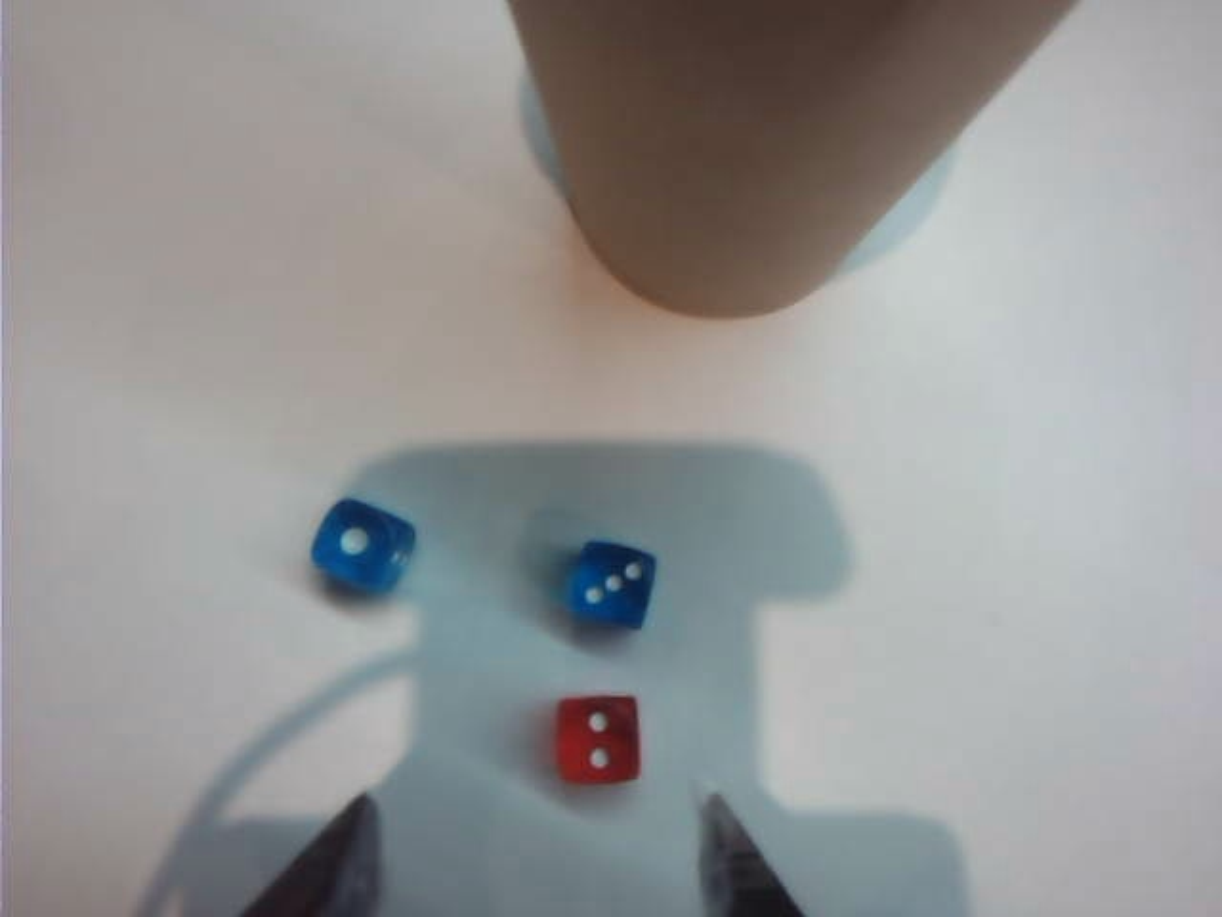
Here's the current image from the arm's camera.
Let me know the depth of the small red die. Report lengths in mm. I'd estimate 126 millimeters.
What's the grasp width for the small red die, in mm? About 12 millimeters.
